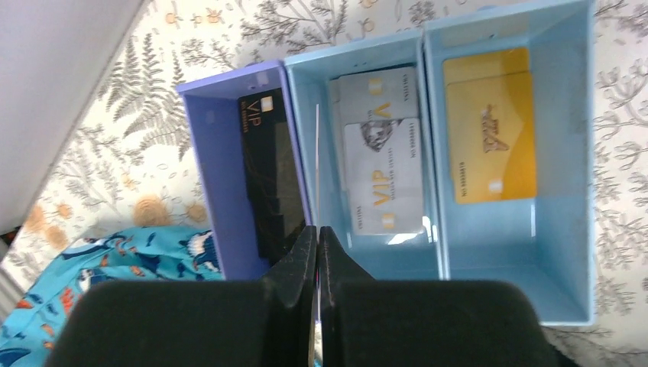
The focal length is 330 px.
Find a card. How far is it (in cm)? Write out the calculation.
Location: (381, 141)
Opposite edges: (381, 121), (386, 233)
Size in pixels = √((386 - 381)² + (233 - 121)²) = 112 px
True size ≈ 8.5 cm
Depth = focal length × true size / size in pixels = 330 × 8.5 / 112 = 25.0 cm
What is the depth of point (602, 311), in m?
0.236
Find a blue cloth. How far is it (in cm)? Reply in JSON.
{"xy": [153, 252], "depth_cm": 29.0}
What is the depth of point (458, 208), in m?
0.246
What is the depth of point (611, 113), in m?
0.211
